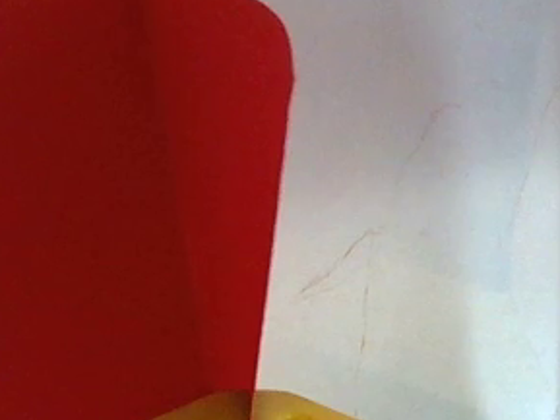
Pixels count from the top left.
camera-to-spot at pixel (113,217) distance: 0.139 m.
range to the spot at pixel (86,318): 0.138 m.
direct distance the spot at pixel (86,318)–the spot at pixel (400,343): 0.145 m.
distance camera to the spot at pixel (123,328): 0.147 m.
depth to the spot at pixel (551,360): 0.429 m.
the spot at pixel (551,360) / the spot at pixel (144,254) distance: 0.339 m.
